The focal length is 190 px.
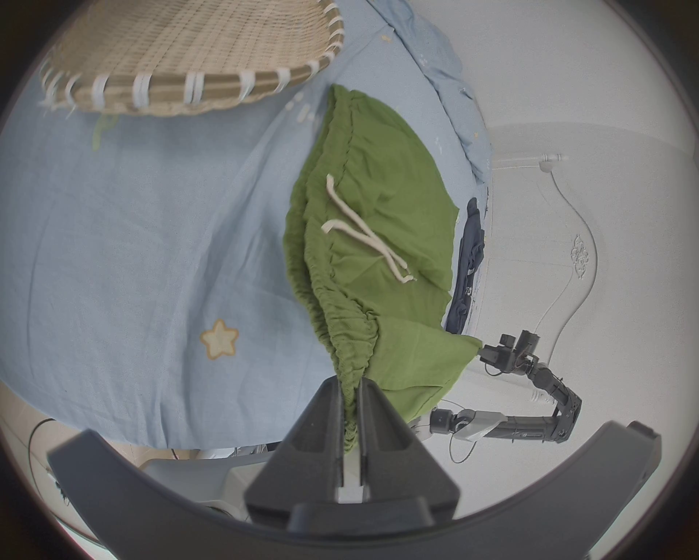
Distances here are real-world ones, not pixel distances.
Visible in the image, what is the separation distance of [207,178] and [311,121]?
130 millimetres

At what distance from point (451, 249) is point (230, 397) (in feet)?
1.74

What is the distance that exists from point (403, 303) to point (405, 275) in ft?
0.15

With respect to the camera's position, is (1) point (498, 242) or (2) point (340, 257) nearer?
(2) point (340, 257)

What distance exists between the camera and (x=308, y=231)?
148mm

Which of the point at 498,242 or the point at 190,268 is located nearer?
the point at 190,268

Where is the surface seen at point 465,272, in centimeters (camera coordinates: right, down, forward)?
(44.3, -3.1, 64.8)

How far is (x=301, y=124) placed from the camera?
16.3 centimetres

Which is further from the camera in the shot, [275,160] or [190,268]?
[275,160]

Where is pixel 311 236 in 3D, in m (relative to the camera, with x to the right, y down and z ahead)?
(-0.030, -0.036, 0.150)

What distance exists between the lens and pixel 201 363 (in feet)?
0.43

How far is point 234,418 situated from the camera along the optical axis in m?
0.15

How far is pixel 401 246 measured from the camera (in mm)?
269

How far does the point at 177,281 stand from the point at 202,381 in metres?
0.09

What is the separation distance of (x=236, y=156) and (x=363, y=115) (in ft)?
0.57

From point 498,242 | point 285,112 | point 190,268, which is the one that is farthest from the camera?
point 498,242

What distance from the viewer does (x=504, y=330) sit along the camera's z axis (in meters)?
0.76

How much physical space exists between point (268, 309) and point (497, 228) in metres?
1.25

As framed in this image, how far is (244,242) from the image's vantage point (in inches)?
5.94

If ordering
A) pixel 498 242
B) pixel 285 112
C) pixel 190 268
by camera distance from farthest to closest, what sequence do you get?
pixel 498 242, pixel 285 112, pixel 190 268

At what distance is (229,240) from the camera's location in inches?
5.57

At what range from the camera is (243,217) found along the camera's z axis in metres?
0.15

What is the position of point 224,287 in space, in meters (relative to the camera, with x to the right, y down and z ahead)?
(-0.106, 0.005, 0.143)
